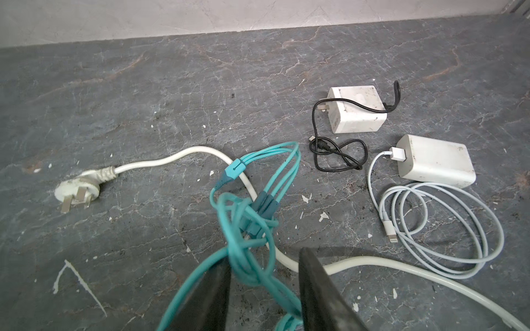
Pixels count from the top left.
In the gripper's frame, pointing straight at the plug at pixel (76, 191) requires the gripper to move down.
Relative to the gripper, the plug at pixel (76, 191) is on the left.
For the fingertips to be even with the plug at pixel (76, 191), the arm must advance 3.8 in.
